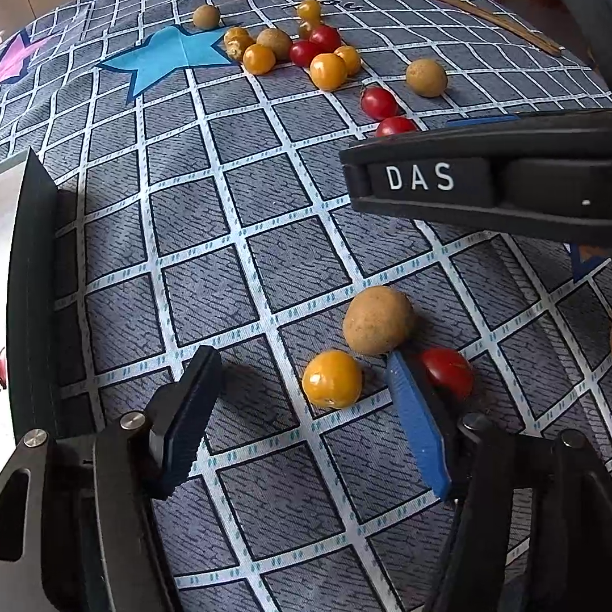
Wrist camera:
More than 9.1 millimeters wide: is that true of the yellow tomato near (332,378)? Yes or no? yes
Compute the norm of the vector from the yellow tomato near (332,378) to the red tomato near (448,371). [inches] 1.4 inches
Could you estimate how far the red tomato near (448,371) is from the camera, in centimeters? 9.5 centimeters
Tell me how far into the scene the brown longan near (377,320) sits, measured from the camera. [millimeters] 113 millimeters
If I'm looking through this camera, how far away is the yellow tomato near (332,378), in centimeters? 10.7 centimeters
